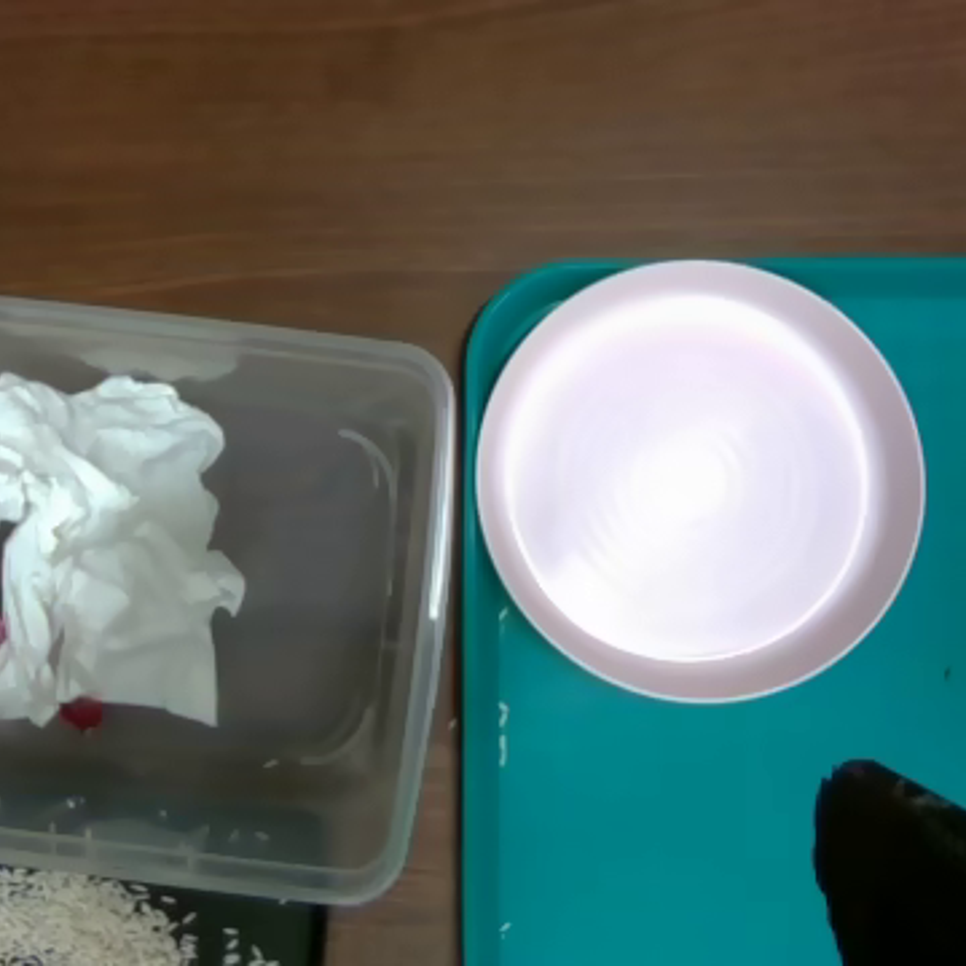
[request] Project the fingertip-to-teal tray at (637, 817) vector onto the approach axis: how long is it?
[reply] 7.9 inches
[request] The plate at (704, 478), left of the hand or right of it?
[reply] right
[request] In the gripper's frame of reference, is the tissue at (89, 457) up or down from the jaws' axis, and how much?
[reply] 2.8 inches down
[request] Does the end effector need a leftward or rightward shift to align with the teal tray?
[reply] right
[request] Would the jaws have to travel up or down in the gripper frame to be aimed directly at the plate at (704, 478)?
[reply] down
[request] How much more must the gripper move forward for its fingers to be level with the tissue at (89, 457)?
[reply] 9.7 inches
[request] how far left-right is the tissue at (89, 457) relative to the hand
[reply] 5.0 inches to the left
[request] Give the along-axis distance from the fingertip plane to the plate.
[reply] 10.9 inches
